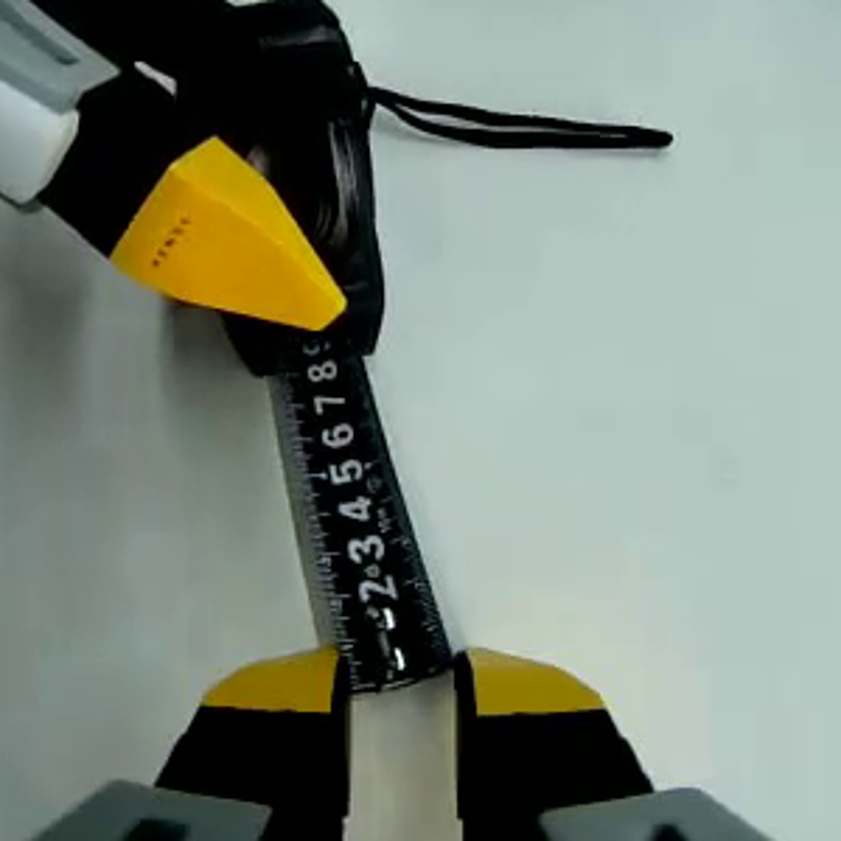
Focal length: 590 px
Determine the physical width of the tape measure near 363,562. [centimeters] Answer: 2.5 cm
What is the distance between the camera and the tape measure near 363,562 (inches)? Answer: 4.9 in
